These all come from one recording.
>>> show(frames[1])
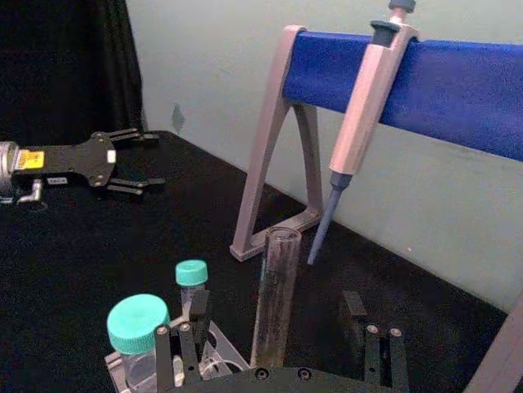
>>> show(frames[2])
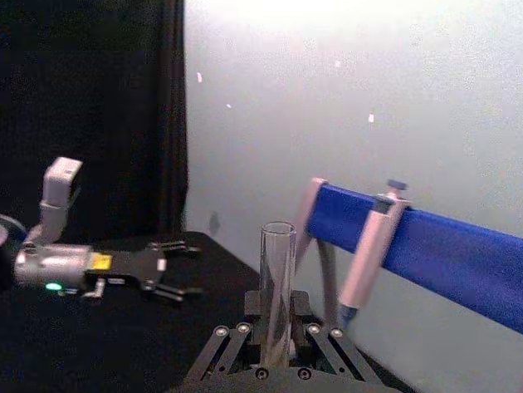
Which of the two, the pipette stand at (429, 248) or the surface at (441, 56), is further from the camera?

the surface at (441, 56)

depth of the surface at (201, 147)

around 972 mm

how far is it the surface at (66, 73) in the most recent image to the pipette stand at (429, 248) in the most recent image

around 969 mm

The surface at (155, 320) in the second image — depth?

around 541 mm

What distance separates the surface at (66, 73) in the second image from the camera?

around 875 mm

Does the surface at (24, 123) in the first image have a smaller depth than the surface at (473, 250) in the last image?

no

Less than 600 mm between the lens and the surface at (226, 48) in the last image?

no

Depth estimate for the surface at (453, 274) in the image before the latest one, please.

around 394 mm

